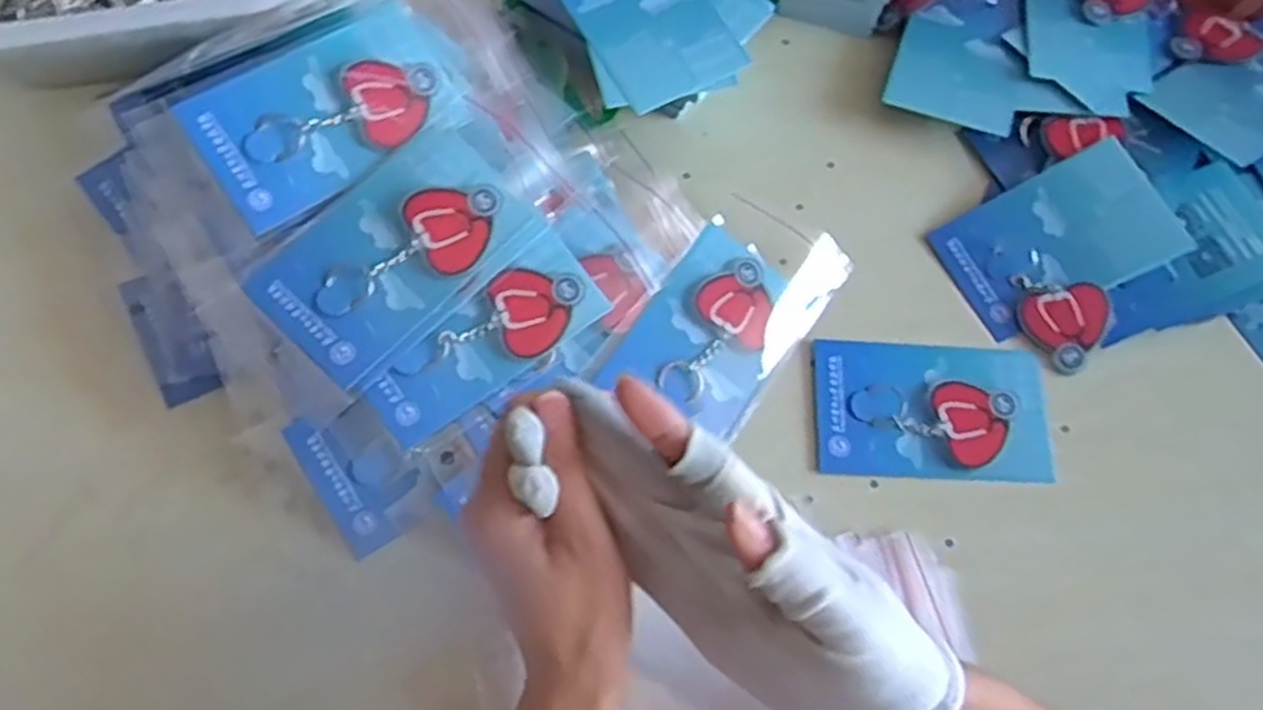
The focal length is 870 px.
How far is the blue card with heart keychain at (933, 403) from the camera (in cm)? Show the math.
Edge pixels: (813, 406), (1047, 415)
True span ≈ 13.4 cm
Span in the image = sqrt((1047 - 813)^2 + (415 - 406)^2) = 234 px
Distance from the camera = focal length * true span / span in the image = 870 * 13.4 / 234 = 49.8 cm
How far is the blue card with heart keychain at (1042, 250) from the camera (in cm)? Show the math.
Edge pixels: (961, 294), (1157, 191)
True span ≈ 13.4 cm
Span in the image = sqrt((1157 - 961)^2 + (294 - 191)^2) = 221 px
Distance from the camera = focal length * true span / span in the image = 870 * 13.4 / 221 = 52.8 cm
